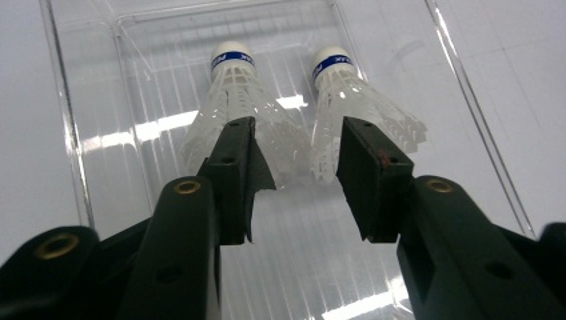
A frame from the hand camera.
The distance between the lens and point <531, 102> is 22 centimeters.
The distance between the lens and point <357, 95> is 15 centimeters.
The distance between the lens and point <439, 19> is 23 centimeters.
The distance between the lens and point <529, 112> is 22 centimeters.
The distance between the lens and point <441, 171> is 20 centimeters.
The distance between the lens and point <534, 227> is 20 centimeters.
